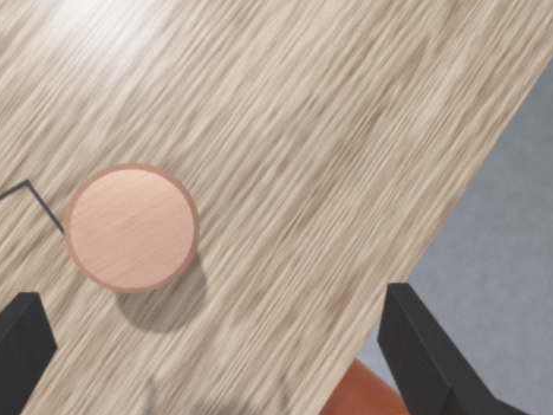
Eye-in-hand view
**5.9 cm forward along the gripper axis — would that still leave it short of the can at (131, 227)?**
yes

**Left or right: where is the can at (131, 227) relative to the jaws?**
left

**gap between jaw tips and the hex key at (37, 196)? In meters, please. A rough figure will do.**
0.24 m

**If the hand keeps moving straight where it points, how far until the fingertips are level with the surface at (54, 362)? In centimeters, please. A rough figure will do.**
13 cm

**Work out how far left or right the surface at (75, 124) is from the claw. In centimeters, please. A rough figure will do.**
left by 12 cm

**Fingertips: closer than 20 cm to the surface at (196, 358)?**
no

